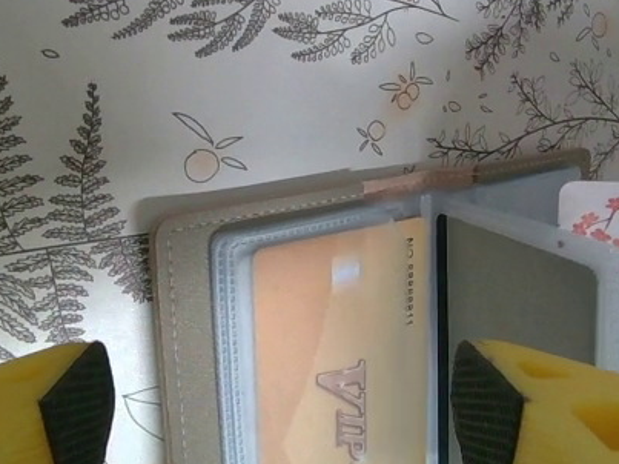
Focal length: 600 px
How far forward along the approach axis does the tan card at (343, 298) sit relative to the gripper's fingertips?
5.0 cm

is it lined up with the tan card at (343, 298) within 5 cm or not
Yes or no?
Yes

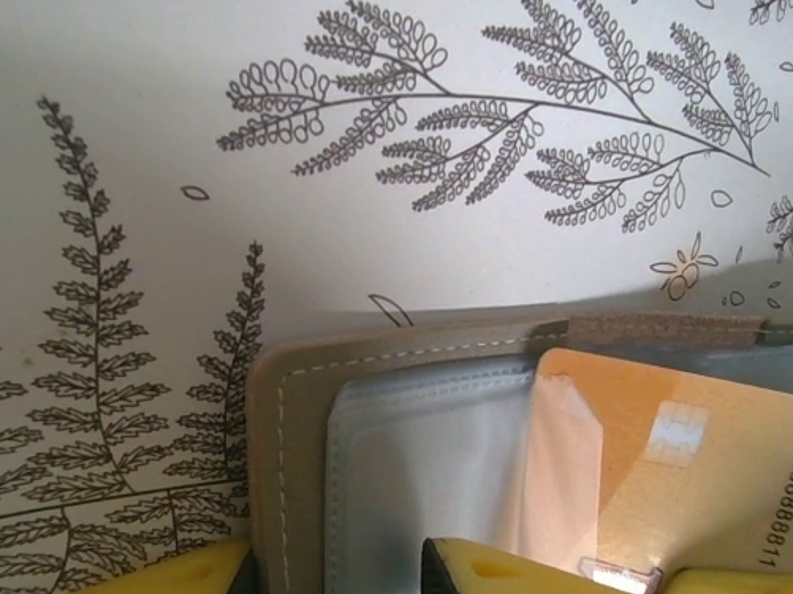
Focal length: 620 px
How far forward along the approach axis does the wallet at (385, 434) sit relative to the gripper's fingertips?
0.8 cm

is it lined up with the wallet at (385, 434) within 4 cm or not
Yes or no?
Yes

